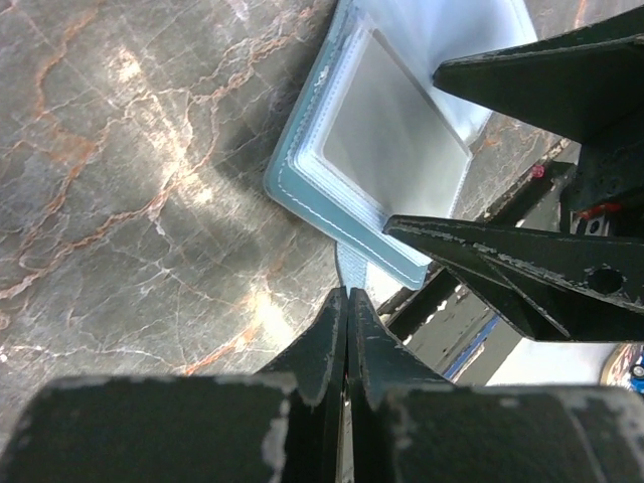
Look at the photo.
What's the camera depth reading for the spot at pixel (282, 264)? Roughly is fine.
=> In this image, the depth of the spot at pixel (282, 264) is roughly 0.18m.
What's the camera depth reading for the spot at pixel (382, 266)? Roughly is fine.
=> In this image, the depth of the spot at pixel (382, 266) is roughly 0.18m.
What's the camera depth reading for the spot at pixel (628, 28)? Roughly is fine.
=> In this image, the depth of the spot at pixel (628, 28) is roughly 0.14m.
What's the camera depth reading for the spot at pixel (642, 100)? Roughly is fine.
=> In this image, the depth of the spot at pixel (642, 100) is roughly 0.16m.
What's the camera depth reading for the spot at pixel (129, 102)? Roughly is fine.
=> In this image, the depth of the spot at pixel (129, 102) is roughly 0.13m.
